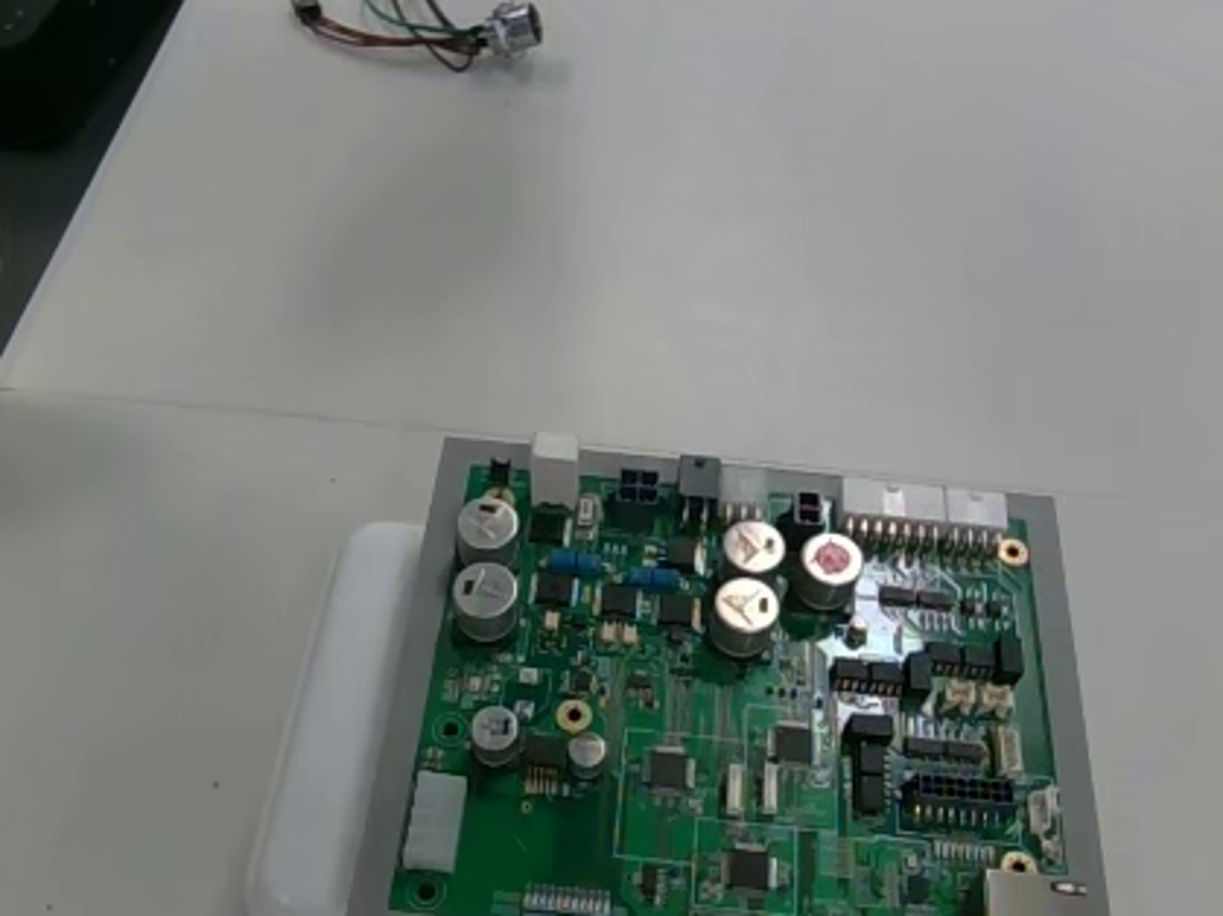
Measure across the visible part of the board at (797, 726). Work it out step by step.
Actual size ≈ 17.3 cm
Edges: (430, 681), (1055, 758)
Apparent size = √((1055 − 430)² + (758 − 681)²) = 630 px
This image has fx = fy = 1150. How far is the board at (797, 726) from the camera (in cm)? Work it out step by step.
Depth = focal length × actual size / apparent size = 1150 × 17.3 / 630 = 31.6 cm
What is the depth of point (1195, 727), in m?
0.48
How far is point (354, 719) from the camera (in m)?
0.35
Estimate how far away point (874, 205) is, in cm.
65.2
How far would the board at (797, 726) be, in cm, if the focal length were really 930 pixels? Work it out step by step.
Depth = focal length × actual size / apparent size = 930 × 17.3 / 630 = 25.5 cm
